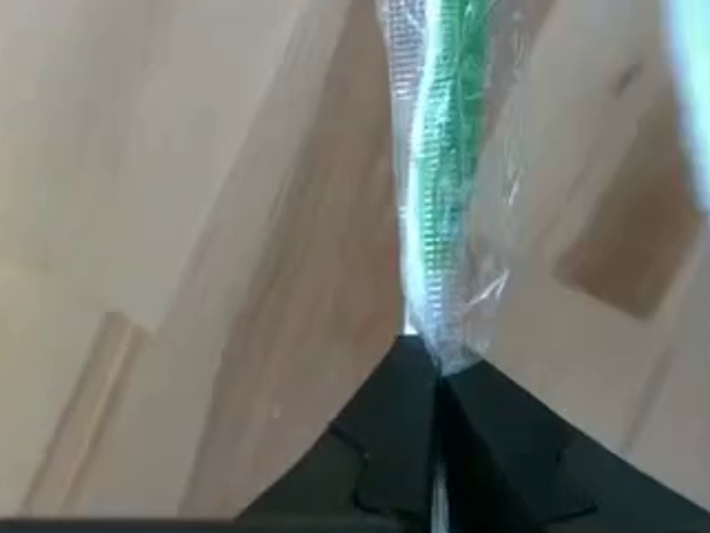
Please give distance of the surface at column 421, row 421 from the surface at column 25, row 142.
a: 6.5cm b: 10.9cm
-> b
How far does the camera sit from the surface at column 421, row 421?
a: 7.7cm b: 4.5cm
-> a
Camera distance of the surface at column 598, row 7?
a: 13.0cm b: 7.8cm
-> a
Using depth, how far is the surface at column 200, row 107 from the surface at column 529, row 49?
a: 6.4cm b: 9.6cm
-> a
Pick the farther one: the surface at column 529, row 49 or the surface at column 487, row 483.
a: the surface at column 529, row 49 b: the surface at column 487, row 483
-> a
